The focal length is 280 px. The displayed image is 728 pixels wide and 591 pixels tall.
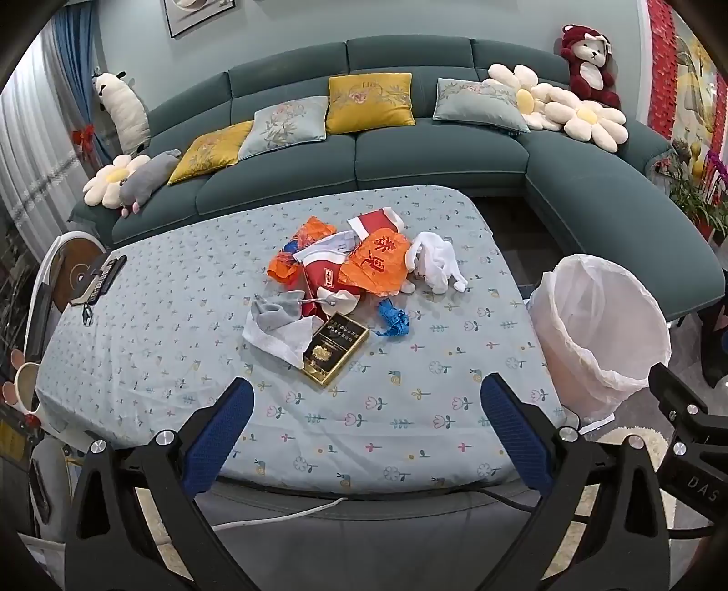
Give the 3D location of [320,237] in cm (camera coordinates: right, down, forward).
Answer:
(-7.8, -10.2, 48.3)

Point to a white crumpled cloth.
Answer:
(437, 259)

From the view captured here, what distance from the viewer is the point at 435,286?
380 mm

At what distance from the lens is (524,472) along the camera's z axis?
0.066 metres

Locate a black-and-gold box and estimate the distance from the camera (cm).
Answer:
(334,348), 33.9 cm

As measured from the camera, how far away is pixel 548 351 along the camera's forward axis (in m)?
0.307

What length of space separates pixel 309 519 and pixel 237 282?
1.309ft

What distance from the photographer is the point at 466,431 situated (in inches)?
10.19

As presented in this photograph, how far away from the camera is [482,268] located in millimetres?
411

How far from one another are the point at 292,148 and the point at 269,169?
0.151 metres

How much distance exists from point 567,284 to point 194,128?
1903 millimetres

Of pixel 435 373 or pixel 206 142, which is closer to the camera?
pixel 435 373

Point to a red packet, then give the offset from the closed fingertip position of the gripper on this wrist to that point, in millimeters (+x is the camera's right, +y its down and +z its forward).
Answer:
[321,275], offset (-59, -62, 245)

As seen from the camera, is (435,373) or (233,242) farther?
(233,242)

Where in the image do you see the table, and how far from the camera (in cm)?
(182, 346), 38.4 cm

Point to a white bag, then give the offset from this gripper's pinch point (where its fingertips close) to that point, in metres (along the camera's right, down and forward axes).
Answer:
(596,332), offset (0.457, 0.038, 0.280)

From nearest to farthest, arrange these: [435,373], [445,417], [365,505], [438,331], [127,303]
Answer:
[365,505]
[445,417]
[435,373]
[438,331]
[127,303]

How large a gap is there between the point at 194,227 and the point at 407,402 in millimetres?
699

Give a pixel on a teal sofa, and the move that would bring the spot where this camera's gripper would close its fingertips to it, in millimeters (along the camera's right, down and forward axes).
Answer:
(409, 155), offset (163, -546, 793)

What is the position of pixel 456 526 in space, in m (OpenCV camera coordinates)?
(0.089, 0.225, 0.192)

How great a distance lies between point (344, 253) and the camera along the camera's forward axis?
456 millimetres

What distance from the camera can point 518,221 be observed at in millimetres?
1162

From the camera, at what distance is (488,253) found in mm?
431
